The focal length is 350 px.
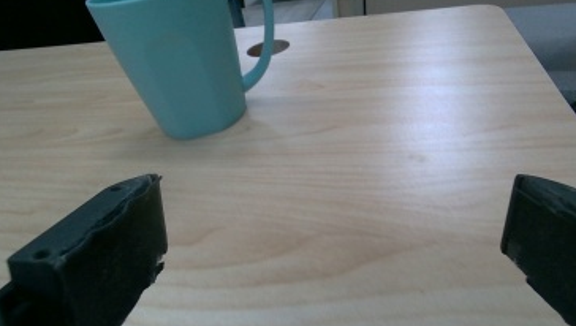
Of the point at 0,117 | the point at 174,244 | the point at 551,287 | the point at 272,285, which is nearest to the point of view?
the point at 551,287

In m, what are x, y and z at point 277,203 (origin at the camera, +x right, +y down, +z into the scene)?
(-0.005, 0.023, 0.193)

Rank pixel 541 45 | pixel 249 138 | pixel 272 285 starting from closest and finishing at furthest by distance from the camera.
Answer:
pixel 272 285 < pixel 249 138 < pixel 541 45

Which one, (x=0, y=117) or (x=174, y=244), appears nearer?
(x=174, y=244)

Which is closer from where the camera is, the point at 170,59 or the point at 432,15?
the point at 170,59

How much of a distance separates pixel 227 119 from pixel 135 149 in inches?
2.93

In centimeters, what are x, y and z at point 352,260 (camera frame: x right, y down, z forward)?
(2.9, 4.4, 15.5)

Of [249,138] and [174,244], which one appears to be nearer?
[174,244]

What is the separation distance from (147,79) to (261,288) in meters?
0.157

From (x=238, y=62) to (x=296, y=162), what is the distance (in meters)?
0.094

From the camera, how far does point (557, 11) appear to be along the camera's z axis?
1916 mm

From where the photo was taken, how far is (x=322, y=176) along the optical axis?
203mm

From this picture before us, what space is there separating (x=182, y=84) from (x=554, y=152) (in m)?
0.227

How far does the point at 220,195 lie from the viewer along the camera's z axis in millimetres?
207

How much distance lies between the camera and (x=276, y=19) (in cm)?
275.3

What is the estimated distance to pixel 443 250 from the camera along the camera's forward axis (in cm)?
14.9

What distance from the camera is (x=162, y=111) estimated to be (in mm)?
250

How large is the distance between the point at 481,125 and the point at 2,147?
389 millimetres

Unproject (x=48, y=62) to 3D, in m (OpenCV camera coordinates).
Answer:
(-0.345, -0.145, 0.512)

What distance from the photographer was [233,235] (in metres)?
0.181

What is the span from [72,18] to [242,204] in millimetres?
1508

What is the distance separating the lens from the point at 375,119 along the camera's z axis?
0.785 feet

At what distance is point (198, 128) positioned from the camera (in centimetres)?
25.9
